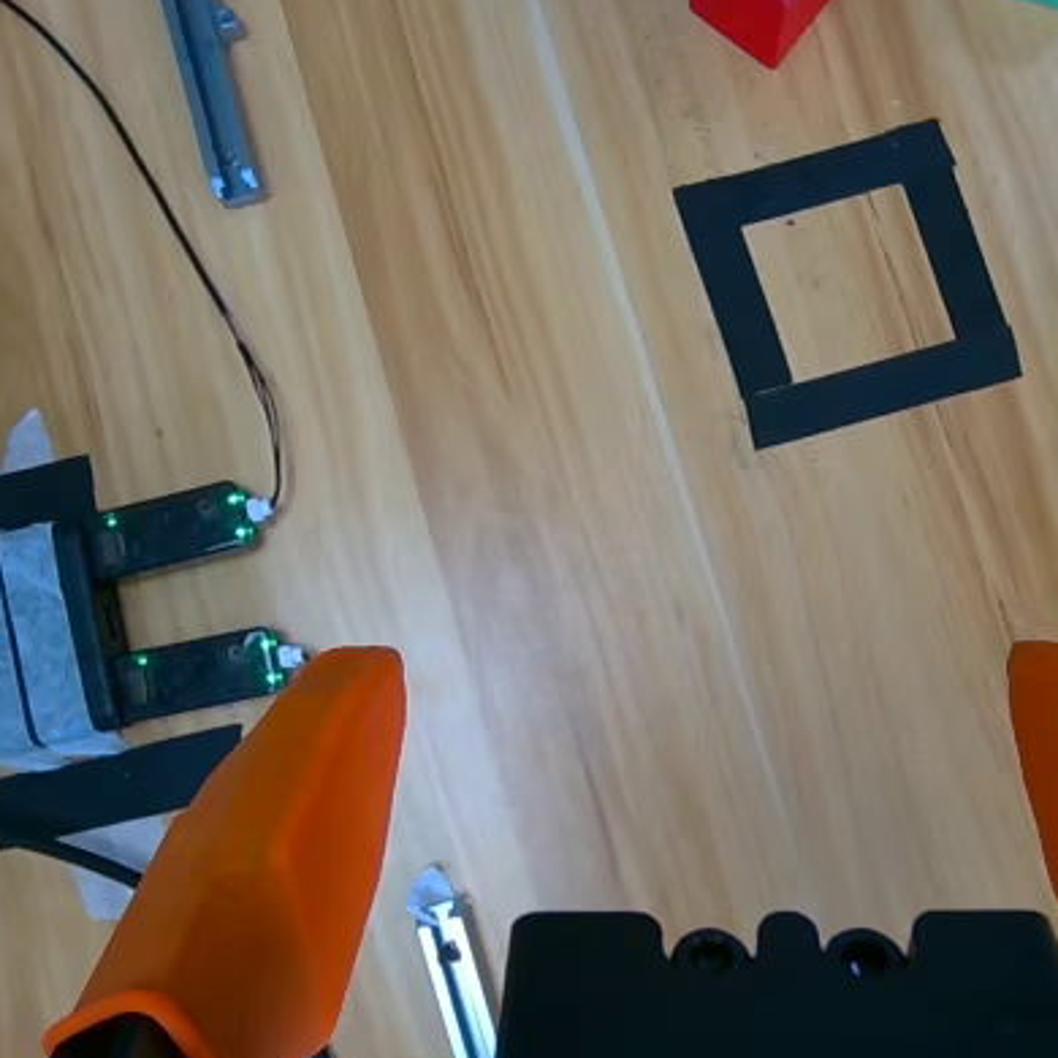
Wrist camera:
<question>Distance from the metal strip near (204,71) to the black tape rectangle near (847,278)? A rough figure will do. Don't use digits.</question>
<answer>Twenty-four centimetres.</answer>
<question>Does the black tape rectangle near (847,278) measure less than 7 centimetres from side to side?</question>
<answer>No.</answer>
<question>From the camera, how far is the black tape rectangle near (847,278)? A rough figure will do. Don't use digits.</question>
<answer>Thirty-nine centimetres.</answer>
